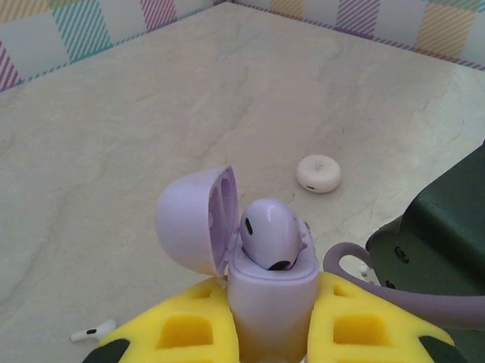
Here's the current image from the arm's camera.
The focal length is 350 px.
gripper aperture needed for the purple earbud at pixel x=272, y=235? Use a full sentence.
The purple earbud at pixel x=272, y=235 is approximately 1.3 centimeters in width.
Say the depth of the purple earbud at pixel x=272, y=235. Use a full sentence.
The estimated depth of the purple earbud at pixel x=272, y=235 from the camera is 7.3 centimeters.
The purple case at pixel x=271, y=313 and the white earbud at pixel x=95, y=331: which one is nearer to the camera? Use a full sentence.
Between the purple case at pixel x=271, y=313 and the white earbud at pixel x=95, y=331, the one that comes first in depth is the purple case.
